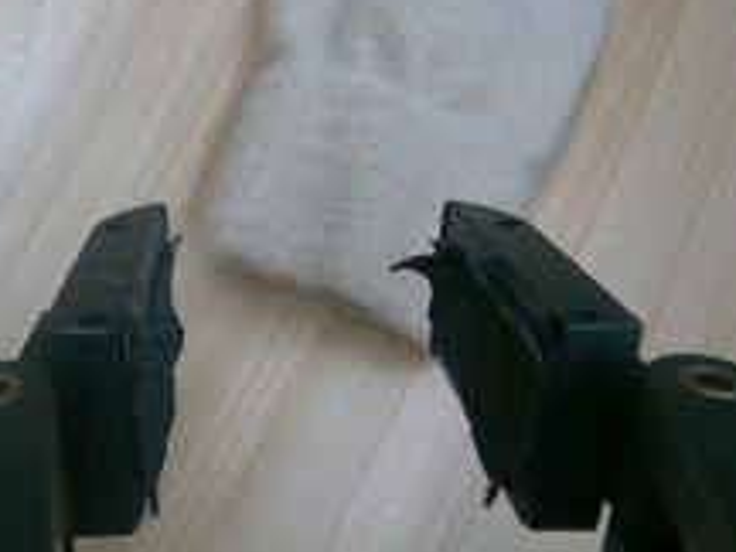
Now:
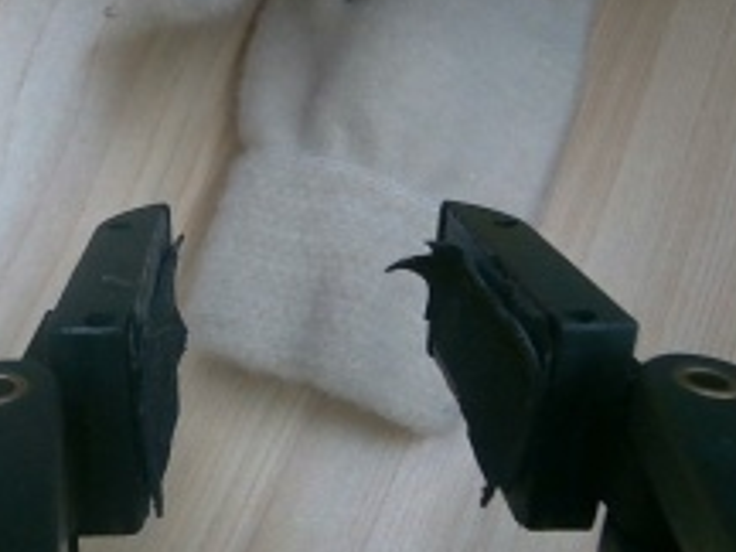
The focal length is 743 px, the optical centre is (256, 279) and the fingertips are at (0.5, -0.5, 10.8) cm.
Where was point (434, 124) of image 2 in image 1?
[463, 44]
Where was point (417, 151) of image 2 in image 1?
[445, 69]
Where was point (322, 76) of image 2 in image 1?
out of view
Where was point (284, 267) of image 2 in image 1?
[306, 174]
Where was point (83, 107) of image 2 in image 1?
[108, 13]
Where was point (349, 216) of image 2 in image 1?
[374, 127]
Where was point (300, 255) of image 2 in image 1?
[323, 163]
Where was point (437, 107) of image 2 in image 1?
[468, 28]
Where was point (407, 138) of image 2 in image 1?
[436, 55]
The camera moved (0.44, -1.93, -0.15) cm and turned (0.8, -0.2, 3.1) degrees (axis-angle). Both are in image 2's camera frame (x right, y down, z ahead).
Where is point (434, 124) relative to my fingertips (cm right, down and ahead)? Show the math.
In image 1: (463, 44)
Lens distortion: small
Corrected for the turn = (463, 44) rotated by (-0.8, 0.2, -3.1) degrees = (452, 44)
Disparity in y = 44 - 124 = -80 px
Pixels from centre = 44 - 279 = -235 px
Depth = (focal length * move down - pixels from centre * move ahead) / disparity = (743 * (-1.93) - (-235) * (-0.15)) / (-80) = (-1433.99 - 35.25) / (-80) = -1469.24 / (-80) = 18.4 cm
Right of the camera = (x - centre x) * depth / focal length = (434 - 256) * 18.4 / 743 = 4.4 cm
Down from the camera = (y - centre y) * depth / focal length = (124 - 279) * 18.4 / 743 = -3.8 cm
Offset = (right, down, depth) - fingertips = (4.4, -3.8, 18.4) - (0.5, -0.5, 10.8) = (3.9, -3.3, 7.6) cm
Between the fingers? no
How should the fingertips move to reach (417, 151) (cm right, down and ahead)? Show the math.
In image 1: (445, 69)
Lens distortion: small
Corrected for the turn = (445, 69) rotated by (-0.8, 0.2, -3.1) degrees = (436, 70)
Disparity in y = 70 - 151 = -81 px
Pixels from centre = 70 - 279 = -209 px
Depth = (focal length * move down - pixels from centre * move ahead) / disparity = (743 * (-1.93) - (-209) * (-0.15)) / (-81) = (-1433.99 - 31.35) / (-81) = -1465.34 / (-81) = 18.1 cm
Right of the camera = (x - centre x) * depth / focal length = (417 - 256) * 18.1 / 743 = 3.9 cm
Down from the camera = (y - centre y) * depth / focal length = (151 - 279) * 18.1 / 743 = -3.1 cm
Offset = (right, down, depth) - fingertips = (3.9, -3.1, 18.1) - (0.5, -0.5, 10.8) = (3.4, -2.6, 7.3) cm
Between the fingers? no
